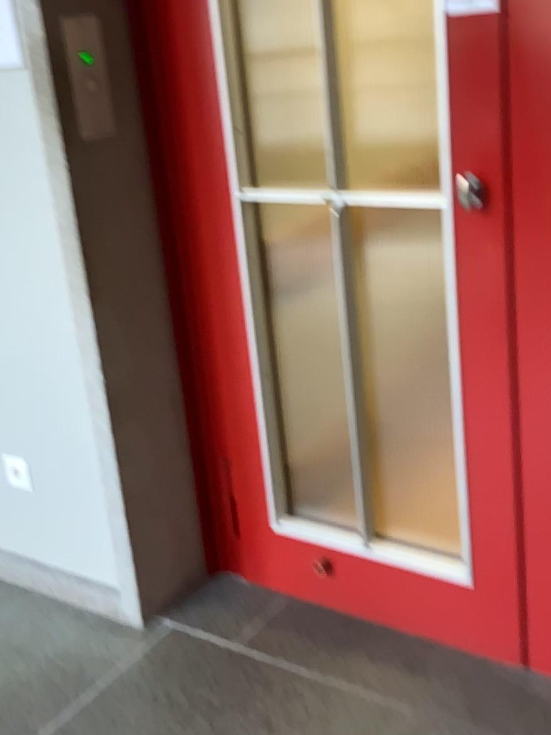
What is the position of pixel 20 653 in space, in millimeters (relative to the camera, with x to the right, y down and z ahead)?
(-641, 718, 2526)

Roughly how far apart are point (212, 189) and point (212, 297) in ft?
0.87

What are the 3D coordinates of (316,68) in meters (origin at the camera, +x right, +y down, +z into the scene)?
(0.11, -0.79, 2.56)

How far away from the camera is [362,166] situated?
2172 millimetres

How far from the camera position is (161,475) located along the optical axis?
8.31 feet

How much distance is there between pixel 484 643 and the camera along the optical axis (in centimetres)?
231

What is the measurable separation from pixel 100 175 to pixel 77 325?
1.17 feet

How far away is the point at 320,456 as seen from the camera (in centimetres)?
287

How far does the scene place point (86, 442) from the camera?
8.09 ft

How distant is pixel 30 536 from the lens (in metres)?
2.78

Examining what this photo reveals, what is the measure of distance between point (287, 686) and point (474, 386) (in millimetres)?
836

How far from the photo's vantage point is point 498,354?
201 centimetres

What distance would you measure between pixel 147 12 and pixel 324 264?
32.8 inches

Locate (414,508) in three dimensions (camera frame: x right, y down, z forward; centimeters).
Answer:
(41, 42, 298)

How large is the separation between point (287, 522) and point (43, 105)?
119 cm

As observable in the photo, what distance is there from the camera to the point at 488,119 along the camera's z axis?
1862 millimetres

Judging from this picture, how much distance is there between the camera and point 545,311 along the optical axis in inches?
75.6

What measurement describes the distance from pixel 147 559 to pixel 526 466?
1.00 m
